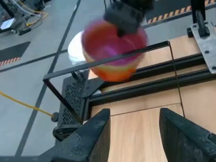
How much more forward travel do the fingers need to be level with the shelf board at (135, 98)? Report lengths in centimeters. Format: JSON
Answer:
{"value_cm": 31.2}
